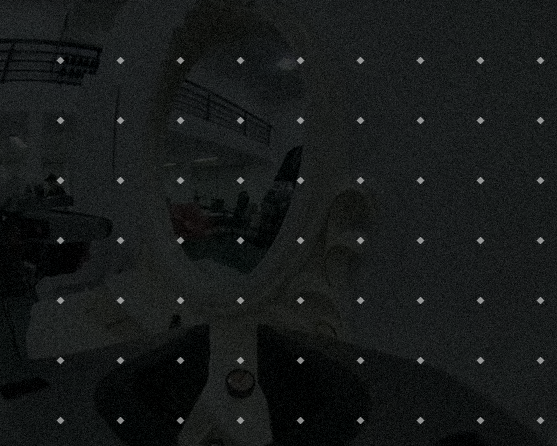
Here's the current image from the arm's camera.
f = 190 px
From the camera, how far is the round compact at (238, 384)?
It's 241 mm away.
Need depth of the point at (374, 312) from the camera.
The depth is 224 mm.
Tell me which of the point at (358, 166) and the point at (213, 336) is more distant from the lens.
The point at (213, 336) is more distant.
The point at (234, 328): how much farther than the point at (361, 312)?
Roughly 107 mm.
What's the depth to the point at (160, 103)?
The camera is 415 mm from the point at (160, 103).
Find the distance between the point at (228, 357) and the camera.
It's about 308 mm away.
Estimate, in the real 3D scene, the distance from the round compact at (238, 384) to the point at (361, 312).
Around 217 mm.
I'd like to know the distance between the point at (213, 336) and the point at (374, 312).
My estimate is 320 mm.
